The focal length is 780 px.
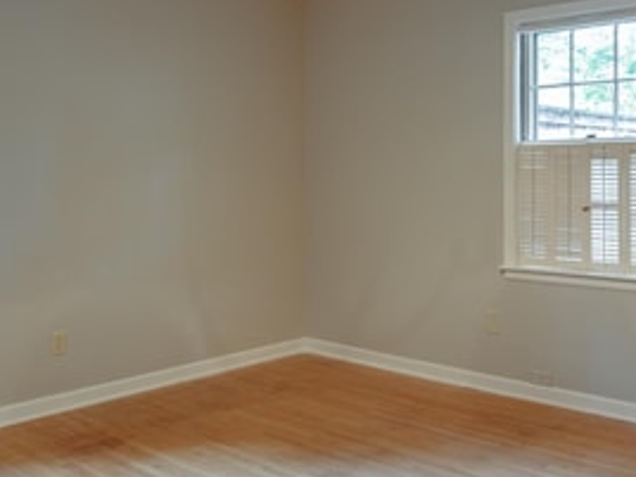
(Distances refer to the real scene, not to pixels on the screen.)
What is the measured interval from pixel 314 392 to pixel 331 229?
127 cm

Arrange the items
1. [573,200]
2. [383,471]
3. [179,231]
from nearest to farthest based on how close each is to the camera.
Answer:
[383,471]
[573,200]
[179,231]

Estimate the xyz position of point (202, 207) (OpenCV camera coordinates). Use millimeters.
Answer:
(-709, -209, 5093)

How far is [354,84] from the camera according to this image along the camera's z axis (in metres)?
5.28

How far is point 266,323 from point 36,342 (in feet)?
5.14

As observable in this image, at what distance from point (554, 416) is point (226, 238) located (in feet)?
7.69

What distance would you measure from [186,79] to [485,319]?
7.70 feet

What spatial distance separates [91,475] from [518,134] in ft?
9.04

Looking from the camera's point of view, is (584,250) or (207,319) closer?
(584,250)

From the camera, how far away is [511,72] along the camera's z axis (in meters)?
4.37

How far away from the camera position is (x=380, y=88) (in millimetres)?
5106

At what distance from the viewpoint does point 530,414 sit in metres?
4.20

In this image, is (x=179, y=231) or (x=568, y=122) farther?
(x=179, y=231)

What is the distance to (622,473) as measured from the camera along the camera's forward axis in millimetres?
3353

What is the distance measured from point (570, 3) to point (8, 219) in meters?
3.17

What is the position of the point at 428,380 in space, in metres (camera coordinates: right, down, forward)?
(0.70, 0.87, 4.92)

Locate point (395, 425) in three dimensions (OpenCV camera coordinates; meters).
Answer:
(0.41, 0.95, 4.10)

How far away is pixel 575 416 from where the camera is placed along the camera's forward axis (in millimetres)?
4129

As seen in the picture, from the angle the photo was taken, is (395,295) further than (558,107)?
Yes

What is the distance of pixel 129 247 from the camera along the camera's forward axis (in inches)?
188

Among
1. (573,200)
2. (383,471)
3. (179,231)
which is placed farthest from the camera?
(179,231)

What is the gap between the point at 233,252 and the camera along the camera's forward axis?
5.30 meters

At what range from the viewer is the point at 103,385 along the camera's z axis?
4.72 m
